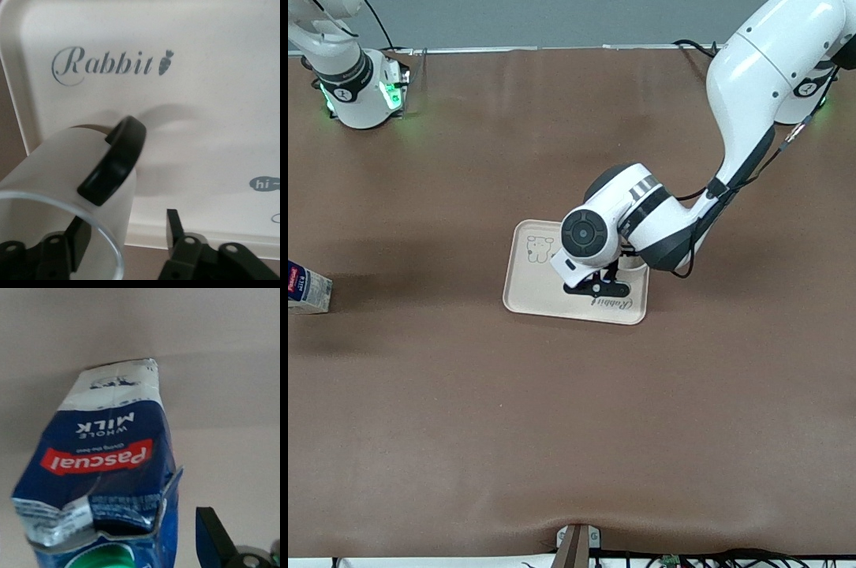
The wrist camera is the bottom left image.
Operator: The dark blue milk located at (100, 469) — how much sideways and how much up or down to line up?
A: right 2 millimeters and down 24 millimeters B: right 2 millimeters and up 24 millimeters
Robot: B
